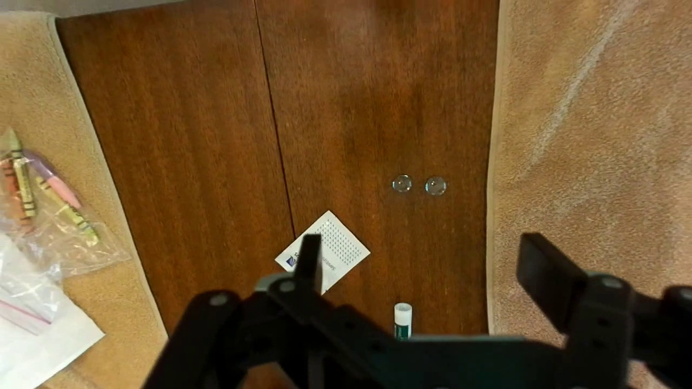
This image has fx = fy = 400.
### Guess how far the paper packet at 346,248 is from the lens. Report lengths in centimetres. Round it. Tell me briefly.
Depth: 41 cm.

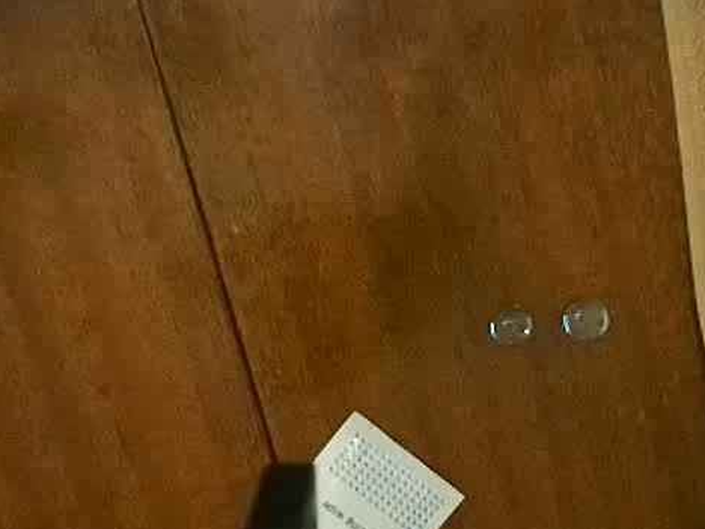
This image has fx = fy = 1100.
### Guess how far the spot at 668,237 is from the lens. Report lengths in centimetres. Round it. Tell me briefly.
Depth: 49 cm.

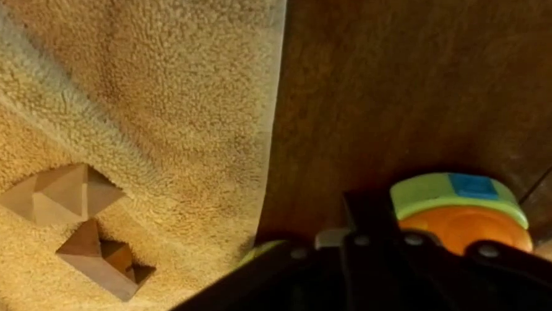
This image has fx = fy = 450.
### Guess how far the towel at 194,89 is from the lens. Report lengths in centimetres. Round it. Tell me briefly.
Depth: 19 cm.

